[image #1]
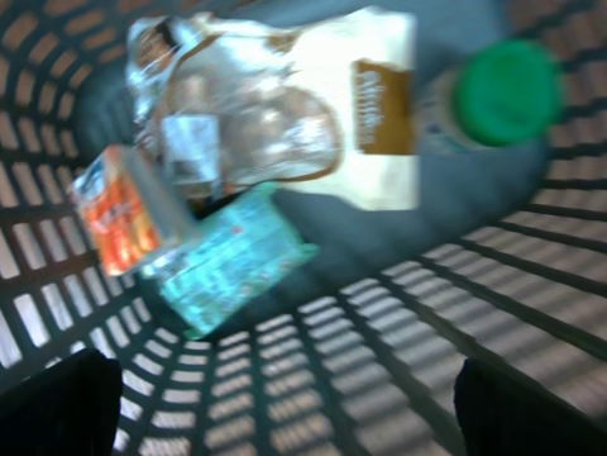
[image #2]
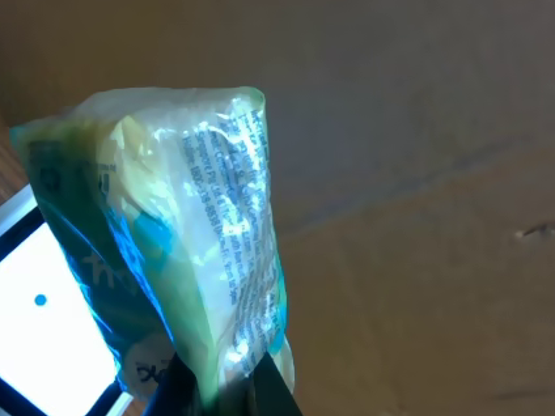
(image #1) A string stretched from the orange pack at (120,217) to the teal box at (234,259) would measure 9.2 centimetres.
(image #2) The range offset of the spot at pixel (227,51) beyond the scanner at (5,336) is 7.9 centimetres.
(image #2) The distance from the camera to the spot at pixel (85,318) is 14.8 centimetres.
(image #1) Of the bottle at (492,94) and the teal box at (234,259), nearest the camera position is the bottle.
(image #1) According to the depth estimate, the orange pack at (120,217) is 25.7 centimetres from the camera.
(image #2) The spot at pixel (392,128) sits 20.0 centimetres from the camera.
